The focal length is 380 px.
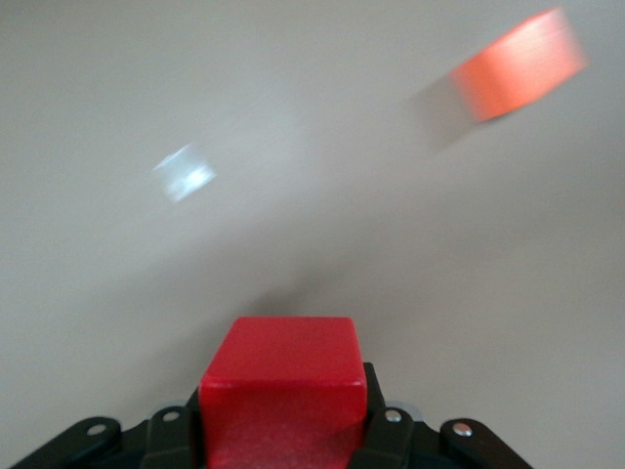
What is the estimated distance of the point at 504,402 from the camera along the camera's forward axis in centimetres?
34.1

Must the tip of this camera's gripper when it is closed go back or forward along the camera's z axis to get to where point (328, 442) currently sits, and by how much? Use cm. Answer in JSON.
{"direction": "back", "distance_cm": 4.7}

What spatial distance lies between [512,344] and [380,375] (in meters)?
0.126

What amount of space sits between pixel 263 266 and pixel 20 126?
19.2 centimetres

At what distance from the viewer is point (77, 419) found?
27.7 cm

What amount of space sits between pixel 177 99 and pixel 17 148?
0.112 meters

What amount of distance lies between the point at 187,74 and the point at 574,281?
374 millimetres

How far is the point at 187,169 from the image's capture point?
278 mm

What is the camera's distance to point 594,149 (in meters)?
0.338

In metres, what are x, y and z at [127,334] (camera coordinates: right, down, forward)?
(-0.139, 0.071, 0.279)

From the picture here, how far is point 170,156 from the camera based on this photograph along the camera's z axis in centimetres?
27.5

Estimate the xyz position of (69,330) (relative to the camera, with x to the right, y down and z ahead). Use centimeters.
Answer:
(-17.8, 6.7, 27.1)

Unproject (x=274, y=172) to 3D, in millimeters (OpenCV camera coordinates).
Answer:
(-31, -51, 289)

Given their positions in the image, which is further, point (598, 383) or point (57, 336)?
point (598, 383)

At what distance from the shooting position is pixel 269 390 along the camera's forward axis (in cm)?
11.3

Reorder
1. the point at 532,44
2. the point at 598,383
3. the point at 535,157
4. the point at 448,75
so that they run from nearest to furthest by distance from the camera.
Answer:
1. the point at 532,44
2. the point at 448,75
3. the point at 535,157
4. the point at 598,383

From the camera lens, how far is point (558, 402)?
35.1cm

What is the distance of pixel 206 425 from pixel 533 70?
11.71 inches

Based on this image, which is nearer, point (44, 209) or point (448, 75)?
point (44, 209)

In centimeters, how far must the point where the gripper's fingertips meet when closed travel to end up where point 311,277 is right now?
14.0

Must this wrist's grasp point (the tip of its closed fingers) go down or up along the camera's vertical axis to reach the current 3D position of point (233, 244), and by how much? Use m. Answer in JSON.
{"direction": "up", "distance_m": 0.058}

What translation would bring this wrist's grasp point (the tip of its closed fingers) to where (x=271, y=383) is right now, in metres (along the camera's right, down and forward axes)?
(-0.003, -0.019, -0.051)

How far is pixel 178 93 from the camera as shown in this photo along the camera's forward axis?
273 millimetres

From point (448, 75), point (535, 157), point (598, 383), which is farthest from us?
point (598, 383)

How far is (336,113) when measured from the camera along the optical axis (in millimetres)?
294

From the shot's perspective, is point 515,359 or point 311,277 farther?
point 515,359

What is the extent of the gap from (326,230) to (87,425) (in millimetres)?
216
